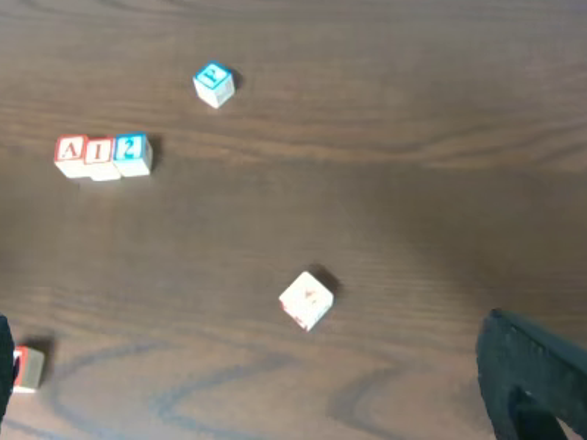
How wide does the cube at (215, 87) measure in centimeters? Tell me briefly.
The width of the cube at (215, 87) is 4.1 cm.
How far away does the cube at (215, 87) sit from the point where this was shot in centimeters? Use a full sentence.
By my estimate, the cube at (215, 87) is 48.6 cm from the camera.
